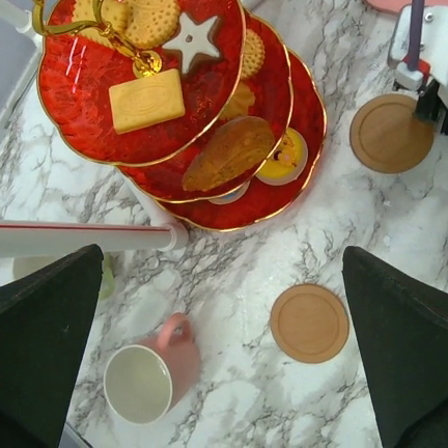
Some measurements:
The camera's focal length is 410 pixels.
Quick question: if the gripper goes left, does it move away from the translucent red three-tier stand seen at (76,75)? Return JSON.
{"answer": false}

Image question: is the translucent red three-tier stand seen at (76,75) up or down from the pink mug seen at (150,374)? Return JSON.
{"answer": "up"}

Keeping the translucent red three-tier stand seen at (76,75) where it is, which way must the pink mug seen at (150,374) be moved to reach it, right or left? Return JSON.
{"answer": "left"}

